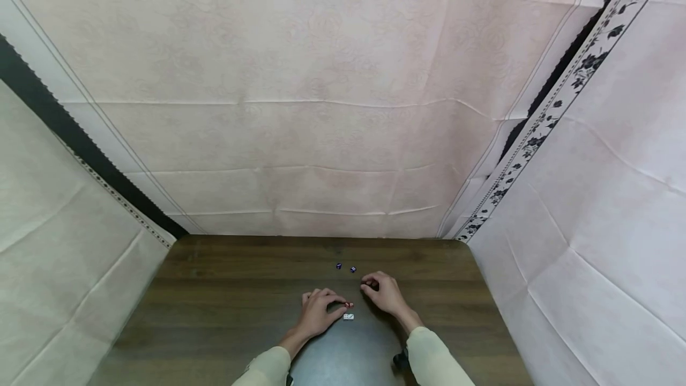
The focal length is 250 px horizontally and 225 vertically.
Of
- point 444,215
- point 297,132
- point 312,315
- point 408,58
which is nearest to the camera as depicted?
point 408,58

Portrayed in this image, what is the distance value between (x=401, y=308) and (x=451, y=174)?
1.305ft

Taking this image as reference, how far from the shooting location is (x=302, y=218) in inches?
31.31

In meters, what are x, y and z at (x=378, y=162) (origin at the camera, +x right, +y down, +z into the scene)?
(0.078, -0.080, 0.598)

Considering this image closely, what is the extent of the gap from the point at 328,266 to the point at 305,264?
7.1cm

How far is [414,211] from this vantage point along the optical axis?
31.10 inches

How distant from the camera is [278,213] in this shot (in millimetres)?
778

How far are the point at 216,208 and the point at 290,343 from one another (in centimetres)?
44.2

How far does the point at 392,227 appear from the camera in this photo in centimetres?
83.3

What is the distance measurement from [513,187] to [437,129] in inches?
11.71

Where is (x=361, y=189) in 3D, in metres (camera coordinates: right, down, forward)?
(0.043, -0.010, 0.673)

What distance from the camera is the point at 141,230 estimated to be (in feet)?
2.380

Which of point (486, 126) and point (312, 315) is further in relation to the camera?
point (312, 315)

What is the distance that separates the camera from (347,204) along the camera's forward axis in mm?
726

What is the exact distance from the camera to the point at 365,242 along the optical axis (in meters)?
0.887

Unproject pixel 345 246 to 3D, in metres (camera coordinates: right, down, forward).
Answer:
(0.003, 0.204, 0.882)

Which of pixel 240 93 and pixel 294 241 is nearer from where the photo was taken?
pixel 240 93

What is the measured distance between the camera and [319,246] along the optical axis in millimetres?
874

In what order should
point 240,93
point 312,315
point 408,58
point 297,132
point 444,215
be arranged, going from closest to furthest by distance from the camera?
1. point 408,58
2. point 240,93
3. point 297,132
4. point 312,315
5. point 444,215

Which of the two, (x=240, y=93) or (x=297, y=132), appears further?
(x=297, y=132)

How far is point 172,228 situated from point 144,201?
17.0 centimetres

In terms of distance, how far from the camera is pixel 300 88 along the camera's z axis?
476mm

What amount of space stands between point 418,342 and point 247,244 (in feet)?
1.958
